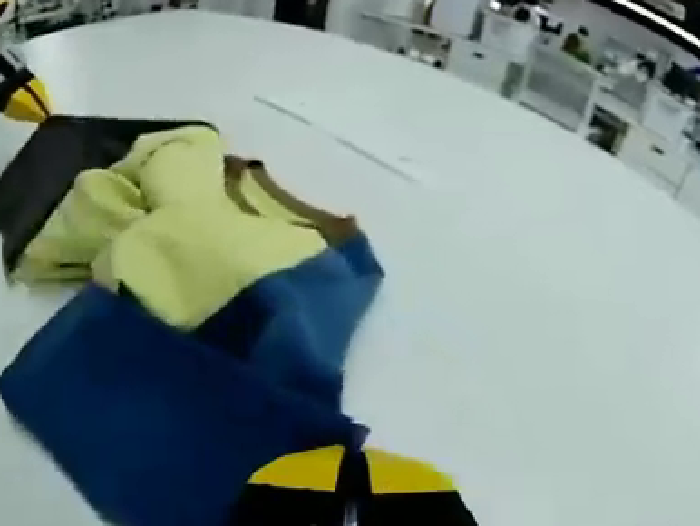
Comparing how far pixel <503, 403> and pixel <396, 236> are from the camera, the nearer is pixel <503, 403>.
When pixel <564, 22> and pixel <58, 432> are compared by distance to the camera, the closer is pixel <58, 432>.
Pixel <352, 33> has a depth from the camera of 2573 millimeters.
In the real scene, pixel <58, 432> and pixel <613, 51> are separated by 6778 millimeters, point to point.
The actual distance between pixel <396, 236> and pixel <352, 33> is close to 2855 millimeters.
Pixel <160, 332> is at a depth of 151 millimeters.
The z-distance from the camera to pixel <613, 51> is 4229 millimeters.
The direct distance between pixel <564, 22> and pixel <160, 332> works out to 6828 millimeters.
